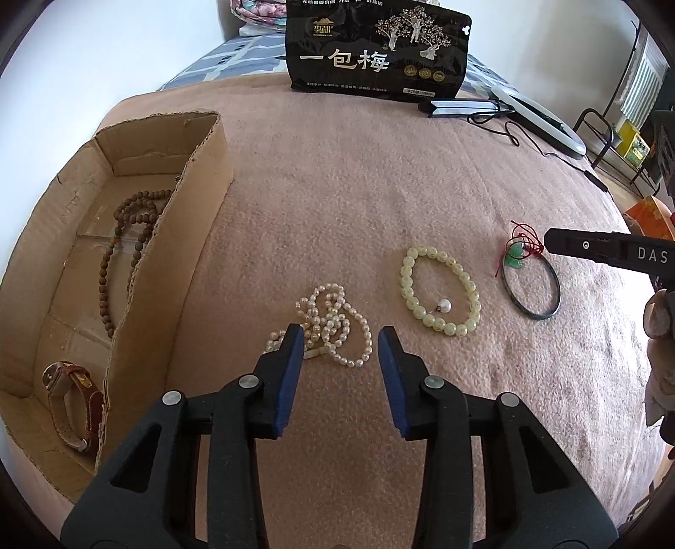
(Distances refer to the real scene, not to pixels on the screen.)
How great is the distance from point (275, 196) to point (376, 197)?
79 mm

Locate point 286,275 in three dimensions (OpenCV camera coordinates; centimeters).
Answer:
(-3.2, 0.6, 15.9)

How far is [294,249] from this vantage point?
6.66 inches

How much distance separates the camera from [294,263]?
16.4 centimetres

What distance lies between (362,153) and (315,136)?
5.2 cm

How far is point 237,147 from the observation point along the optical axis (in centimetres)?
22.4

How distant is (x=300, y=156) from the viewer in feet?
0.718

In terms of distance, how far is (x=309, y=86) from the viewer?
0.293 meters

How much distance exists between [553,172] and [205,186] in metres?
0.428

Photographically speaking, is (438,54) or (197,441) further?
(438,54)

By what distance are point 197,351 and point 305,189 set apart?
140 millimetres

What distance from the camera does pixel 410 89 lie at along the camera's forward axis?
0.934ft

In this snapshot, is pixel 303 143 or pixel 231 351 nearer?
pixel 231 351

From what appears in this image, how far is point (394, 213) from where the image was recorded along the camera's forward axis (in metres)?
0.191

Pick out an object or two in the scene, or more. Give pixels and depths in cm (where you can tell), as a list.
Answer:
- wooden bead strand (127,249)
- cardboard box (127,270): 14.3 cm
- pearl necklace (333,325)

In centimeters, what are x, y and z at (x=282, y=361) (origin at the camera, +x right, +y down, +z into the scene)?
(-2.0, 3.4, 8.9)

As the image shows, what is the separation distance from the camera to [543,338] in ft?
0.475

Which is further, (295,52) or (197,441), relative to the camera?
(295,52)
